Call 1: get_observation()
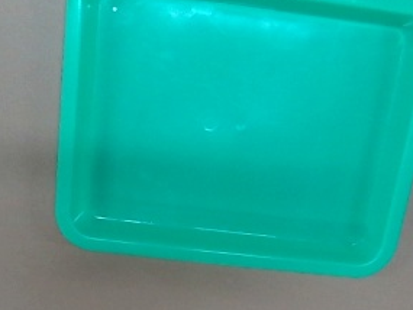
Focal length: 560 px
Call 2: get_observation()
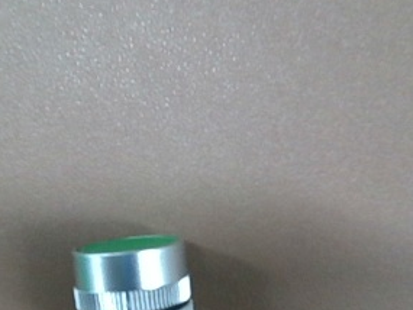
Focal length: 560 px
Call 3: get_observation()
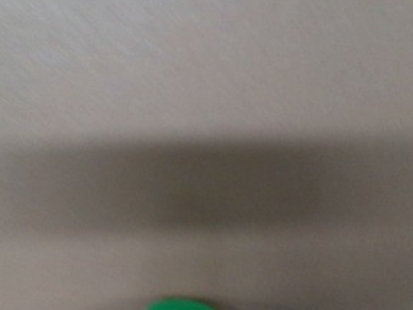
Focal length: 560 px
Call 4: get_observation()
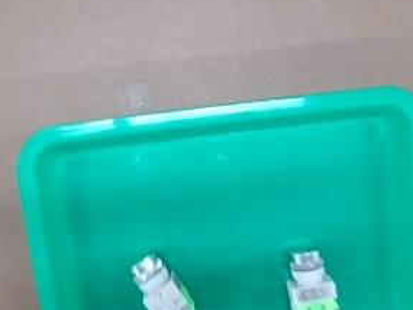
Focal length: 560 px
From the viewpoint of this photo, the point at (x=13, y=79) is 18.0 in away.
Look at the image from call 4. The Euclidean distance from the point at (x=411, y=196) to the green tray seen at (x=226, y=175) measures 6.0 in.
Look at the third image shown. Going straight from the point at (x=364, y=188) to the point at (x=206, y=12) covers 2.9 in.
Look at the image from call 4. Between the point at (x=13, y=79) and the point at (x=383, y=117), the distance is 11.9 in.
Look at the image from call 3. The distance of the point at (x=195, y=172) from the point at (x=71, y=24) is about 2.3 in.
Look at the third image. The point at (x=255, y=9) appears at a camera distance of 6.7 in.
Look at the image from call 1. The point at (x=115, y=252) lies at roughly 21.2 in from the camera.
